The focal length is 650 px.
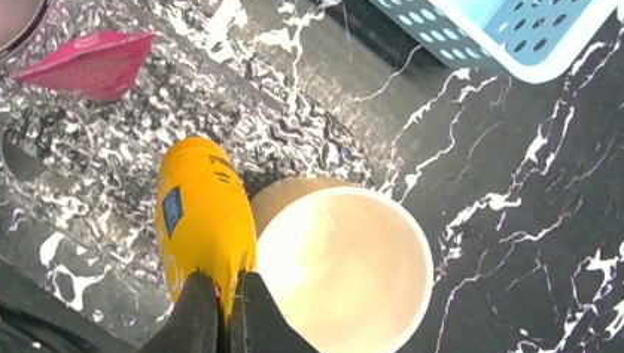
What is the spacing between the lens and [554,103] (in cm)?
40.4

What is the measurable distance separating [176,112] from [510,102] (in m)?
0.195

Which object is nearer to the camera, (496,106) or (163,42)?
(163,42)

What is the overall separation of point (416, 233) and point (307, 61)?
0.133 m

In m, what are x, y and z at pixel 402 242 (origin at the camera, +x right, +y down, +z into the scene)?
(0.038, 0.028, 0.282)

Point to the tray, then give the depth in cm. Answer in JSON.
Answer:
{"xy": [118, 128], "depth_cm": 34.4}

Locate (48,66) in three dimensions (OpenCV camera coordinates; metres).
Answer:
(-0.080, -0.033, 0.188)

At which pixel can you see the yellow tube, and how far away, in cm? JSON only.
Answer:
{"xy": [200, 210], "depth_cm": 17.0}

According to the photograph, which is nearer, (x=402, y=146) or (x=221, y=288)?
(x=221, y=288)

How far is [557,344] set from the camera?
42.5cm

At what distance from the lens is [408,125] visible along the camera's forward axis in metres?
0.383

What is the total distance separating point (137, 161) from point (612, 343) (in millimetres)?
322

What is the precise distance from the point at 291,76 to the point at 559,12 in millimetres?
136

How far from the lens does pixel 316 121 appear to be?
0.369 meters

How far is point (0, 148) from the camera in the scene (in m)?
0.329

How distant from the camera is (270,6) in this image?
356 mm

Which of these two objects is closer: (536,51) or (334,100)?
(536,51)

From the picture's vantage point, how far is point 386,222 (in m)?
0.283

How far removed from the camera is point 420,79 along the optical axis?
38.2cm
